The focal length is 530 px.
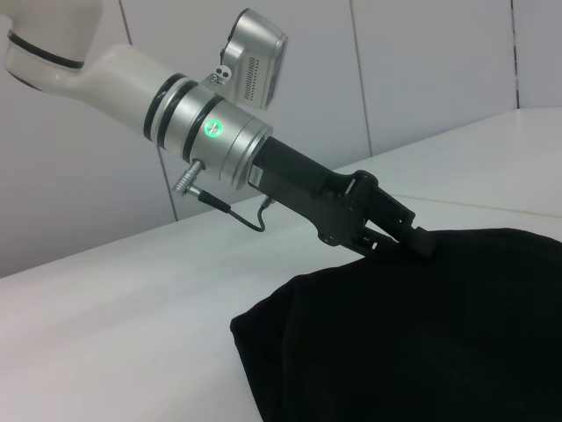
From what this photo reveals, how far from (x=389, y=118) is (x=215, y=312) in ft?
2.31

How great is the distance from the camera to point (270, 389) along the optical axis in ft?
1.08

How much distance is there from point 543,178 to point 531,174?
0.03m

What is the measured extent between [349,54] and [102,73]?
67.2cm

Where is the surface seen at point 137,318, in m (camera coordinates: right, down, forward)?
(-0.136, 0.097, 0.488)

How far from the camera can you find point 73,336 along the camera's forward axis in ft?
1.57

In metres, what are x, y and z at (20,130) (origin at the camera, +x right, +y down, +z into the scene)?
(-0.373, -0.115, 0.755)

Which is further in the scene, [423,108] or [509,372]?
[423,108]

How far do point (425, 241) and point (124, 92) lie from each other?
0.25 meters

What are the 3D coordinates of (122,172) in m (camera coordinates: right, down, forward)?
(-0.254, -0.062, 0.828)

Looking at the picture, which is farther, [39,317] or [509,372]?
[39,317]

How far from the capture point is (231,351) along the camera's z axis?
1.302 ft

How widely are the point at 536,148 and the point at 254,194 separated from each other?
0.46 metres

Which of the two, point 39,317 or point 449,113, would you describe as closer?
point 39,317

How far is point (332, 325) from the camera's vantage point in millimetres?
370

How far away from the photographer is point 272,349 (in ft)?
1.22

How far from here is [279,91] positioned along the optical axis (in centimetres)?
93.4

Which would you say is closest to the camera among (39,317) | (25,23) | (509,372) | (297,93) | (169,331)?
(509,372)

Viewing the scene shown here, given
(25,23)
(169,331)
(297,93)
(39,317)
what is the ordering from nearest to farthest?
(25,23) → (169,331) → (39,317) → (297,93)

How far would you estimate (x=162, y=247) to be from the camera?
2.289ft

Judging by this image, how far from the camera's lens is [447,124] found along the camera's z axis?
1128mm

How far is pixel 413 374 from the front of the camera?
0.31m

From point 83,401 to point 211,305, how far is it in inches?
5.63
